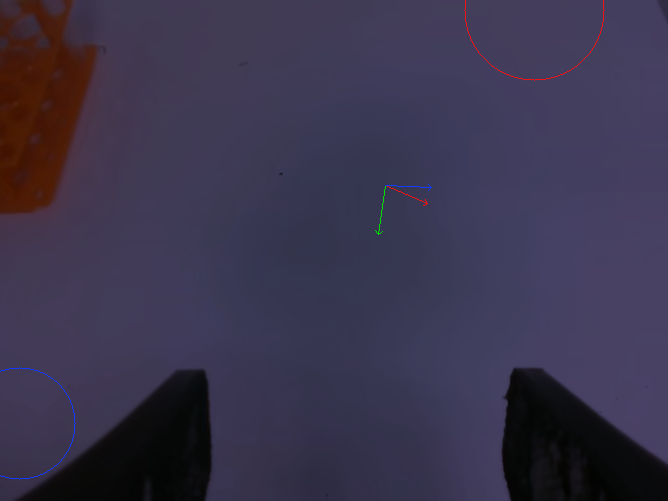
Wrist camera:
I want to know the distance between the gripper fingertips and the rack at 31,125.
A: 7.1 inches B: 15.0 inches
B

